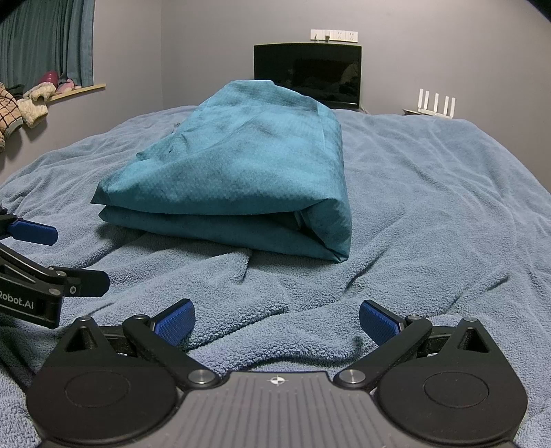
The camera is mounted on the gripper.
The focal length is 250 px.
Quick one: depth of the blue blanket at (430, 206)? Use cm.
33.9
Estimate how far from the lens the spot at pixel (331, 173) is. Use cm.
29.2
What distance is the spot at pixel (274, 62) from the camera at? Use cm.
152.1
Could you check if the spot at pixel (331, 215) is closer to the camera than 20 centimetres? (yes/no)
No
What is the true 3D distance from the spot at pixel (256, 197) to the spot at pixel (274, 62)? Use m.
1.731
